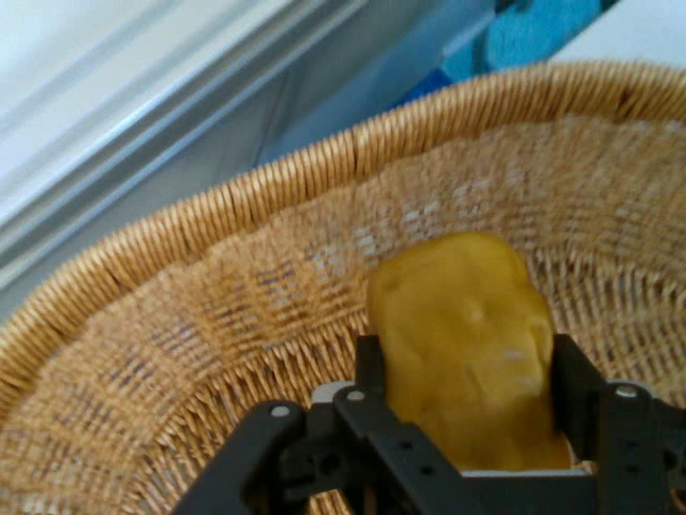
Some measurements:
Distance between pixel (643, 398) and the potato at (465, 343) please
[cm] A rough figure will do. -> 4
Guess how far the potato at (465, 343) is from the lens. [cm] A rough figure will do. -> 16
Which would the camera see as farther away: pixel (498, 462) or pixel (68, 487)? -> pixel (68, 487)
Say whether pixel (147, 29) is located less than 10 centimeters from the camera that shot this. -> Nope
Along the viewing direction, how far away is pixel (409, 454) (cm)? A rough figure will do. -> 11
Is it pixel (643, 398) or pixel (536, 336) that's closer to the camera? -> pixel (643, 398)
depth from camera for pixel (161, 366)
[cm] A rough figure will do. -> 26
